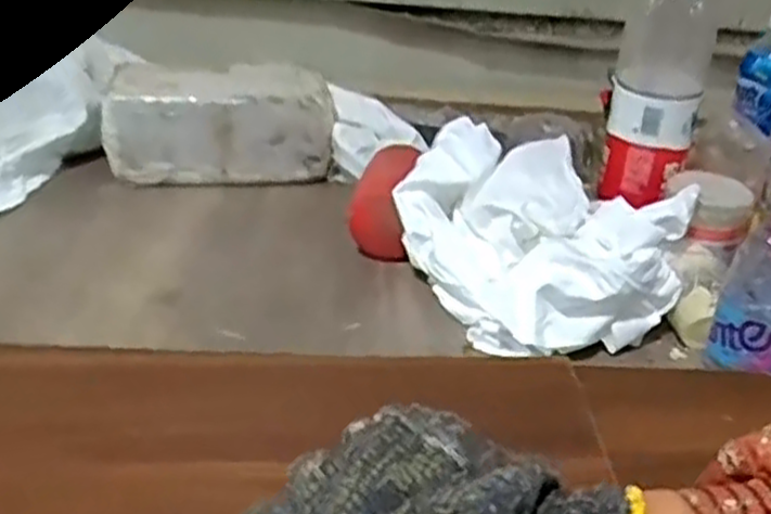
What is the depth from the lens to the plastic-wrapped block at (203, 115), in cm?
90.4
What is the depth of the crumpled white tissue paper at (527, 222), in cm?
77.9
